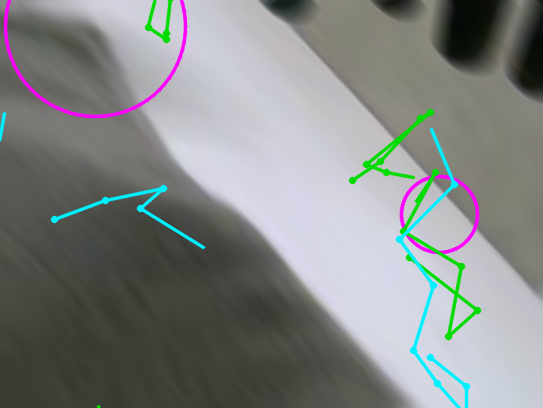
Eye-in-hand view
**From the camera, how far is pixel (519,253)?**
Around 63.4 cm

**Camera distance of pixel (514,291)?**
Around 59.2 cm

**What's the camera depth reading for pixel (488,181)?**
Around 65.8 cm

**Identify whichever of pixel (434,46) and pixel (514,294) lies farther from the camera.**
Pixel (434,46)

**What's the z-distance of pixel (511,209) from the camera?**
Around 64.2 cm

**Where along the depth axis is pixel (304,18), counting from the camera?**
Around 80.3 cm

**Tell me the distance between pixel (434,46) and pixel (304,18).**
Around 17.4 cm

